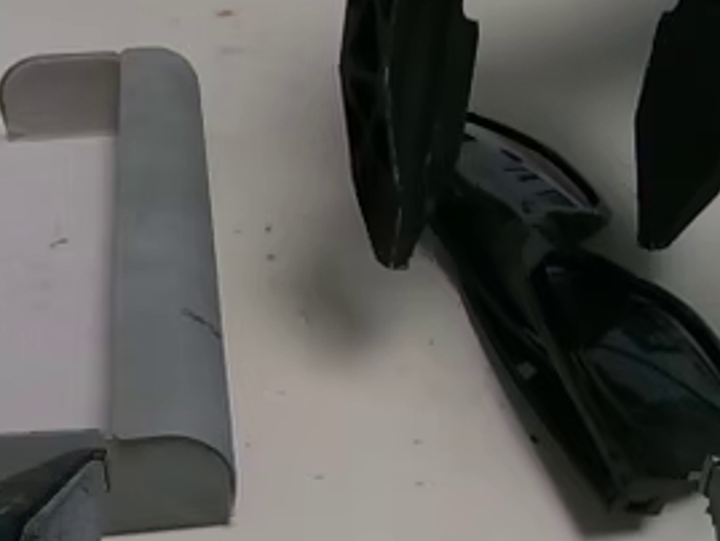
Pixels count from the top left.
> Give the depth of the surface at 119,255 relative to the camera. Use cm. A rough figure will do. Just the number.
22
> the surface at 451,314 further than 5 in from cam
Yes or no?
yes
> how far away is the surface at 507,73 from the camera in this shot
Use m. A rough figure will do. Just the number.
0.34
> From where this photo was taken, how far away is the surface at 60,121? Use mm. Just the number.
305
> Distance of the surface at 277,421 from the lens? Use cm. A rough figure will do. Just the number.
22
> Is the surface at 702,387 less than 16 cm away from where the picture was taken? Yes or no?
no
